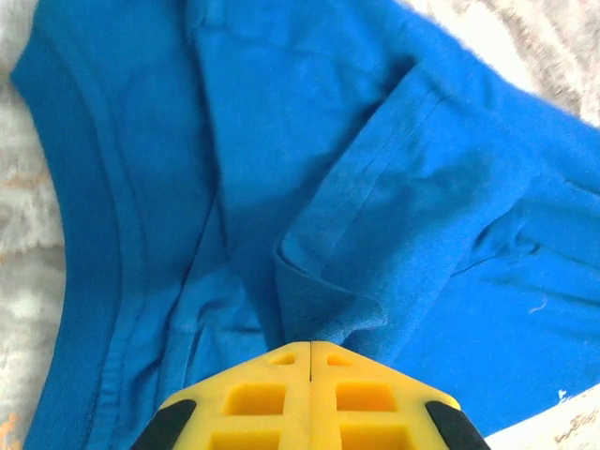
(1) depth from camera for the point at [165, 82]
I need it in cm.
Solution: 13.8 centimeters
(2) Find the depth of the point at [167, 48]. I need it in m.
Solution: 0.138 meters
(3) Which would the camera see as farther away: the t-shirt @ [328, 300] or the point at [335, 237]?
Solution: the point at [335, 237]
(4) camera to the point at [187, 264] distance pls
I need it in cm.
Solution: 14.1 centimeters
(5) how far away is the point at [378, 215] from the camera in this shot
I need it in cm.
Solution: 17.2 centimeters
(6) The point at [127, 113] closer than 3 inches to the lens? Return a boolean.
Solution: false
